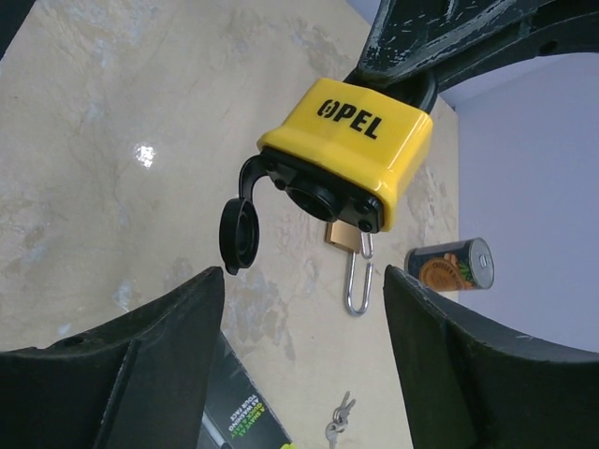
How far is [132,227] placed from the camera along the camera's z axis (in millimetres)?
325

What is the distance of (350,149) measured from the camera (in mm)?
108

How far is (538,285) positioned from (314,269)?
39.0cm

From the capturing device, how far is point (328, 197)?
11.0 cm

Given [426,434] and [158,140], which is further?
[158,140]

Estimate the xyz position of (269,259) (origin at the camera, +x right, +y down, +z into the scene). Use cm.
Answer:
(-4.3, 3.3, 41.6)

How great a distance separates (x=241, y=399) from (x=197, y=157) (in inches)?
9.31

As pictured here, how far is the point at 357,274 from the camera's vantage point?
0.51 m

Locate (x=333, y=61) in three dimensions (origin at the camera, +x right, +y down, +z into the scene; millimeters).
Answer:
(41, -259, 561)

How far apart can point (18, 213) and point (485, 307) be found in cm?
67.4

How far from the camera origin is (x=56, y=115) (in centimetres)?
30.2

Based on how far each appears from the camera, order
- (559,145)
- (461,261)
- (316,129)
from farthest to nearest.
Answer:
(559,145), (461,261), (316,129)

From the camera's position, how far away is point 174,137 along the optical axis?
14.48 inches

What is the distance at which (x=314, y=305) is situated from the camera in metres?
0.45

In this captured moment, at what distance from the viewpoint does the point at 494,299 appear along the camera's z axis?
633mm

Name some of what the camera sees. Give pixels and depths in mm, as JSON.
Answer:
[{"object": "yellow padlock", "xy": [351, 150], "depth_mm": 108}]

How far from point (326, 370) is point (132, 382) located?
400 mm

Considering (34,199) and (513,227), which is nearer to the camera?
(34,199)
